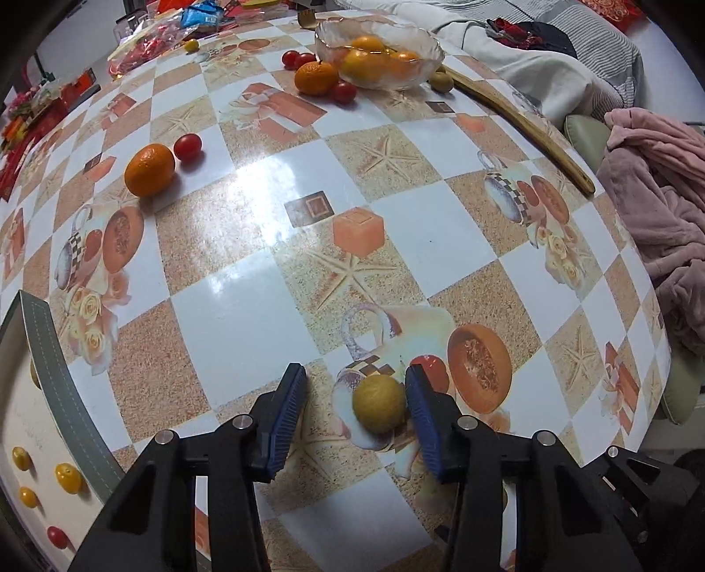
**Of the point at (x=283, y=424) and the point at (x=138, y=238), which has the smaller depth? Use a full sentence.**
Comparing the point at (x=283, y=424) with the point at (x=138, y=238), the nearer to the camera is the point at (x=283, y=424).

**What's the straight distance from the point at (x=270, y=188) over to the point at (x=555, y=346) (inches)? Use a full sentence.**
The segment joining the point at (x=270, y=188) and the point at (x=555, y=346) has a length of 8.5in.

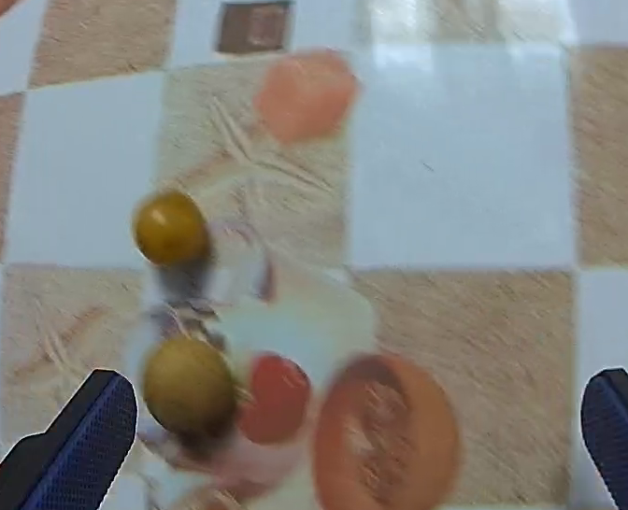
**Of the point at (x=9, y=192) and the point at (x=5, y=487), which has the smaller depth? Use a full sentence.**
Comparing the point at (x=9, y=192) with the point at (x=5, y=487), the nearer to the camera is the point at (x=5, y=487).

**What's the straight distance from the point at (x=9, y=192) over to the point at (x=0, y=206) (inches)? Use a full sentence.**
The segment joining the point at (x=9, y=192) and the point at (x=0, y=206) has a length of 0.3in.

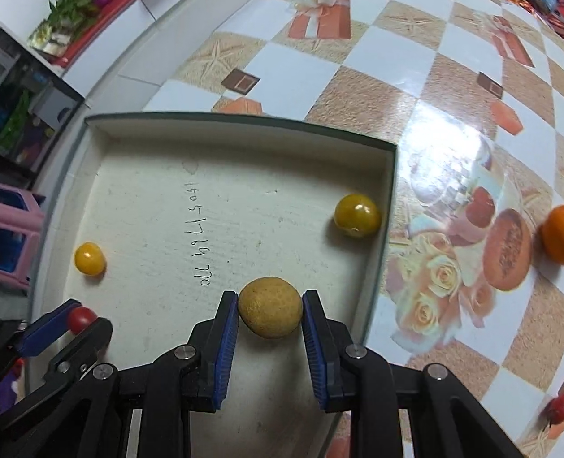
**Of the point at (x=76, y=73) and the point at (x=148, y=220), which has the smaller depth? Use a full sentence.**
Comparing the point at (x=76, y=73) with the point at (x=148, y=220), the nearer to the camera is the point at (x=148, y=220).

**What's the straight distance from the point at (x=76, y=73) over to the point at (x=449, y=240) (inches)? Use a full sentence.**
The segment joining the point at (x=76, y=73) and the point at (x=449, y=240) has a length of 56.9in.

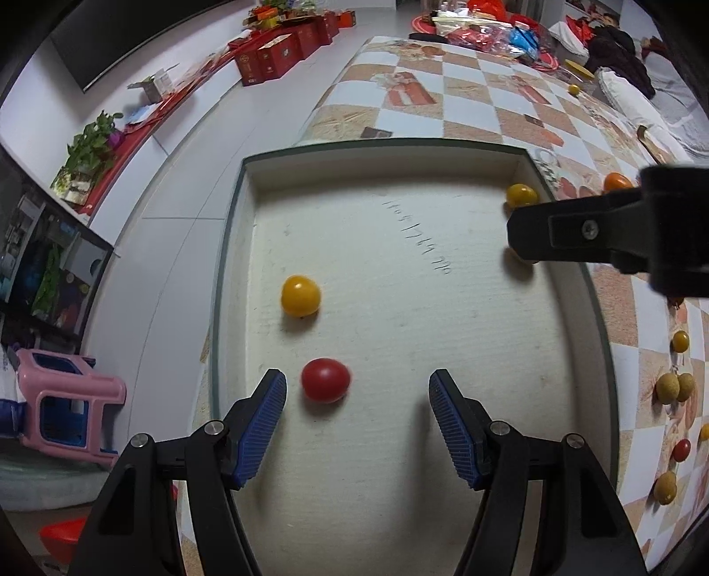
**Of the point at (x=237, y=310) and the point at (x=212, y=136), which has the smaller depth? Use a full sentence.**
Comparing the point at (x=237, y=310) with the point at (x=212, y=136), the nearer to the camera is the point at (x=237, y=310).

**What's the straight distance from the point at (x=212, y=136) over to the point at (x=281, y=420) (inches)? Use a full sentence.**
The segment joining the point at (x=212, y=136) and the point at (x=281, y=420) has a length of 62.5in.

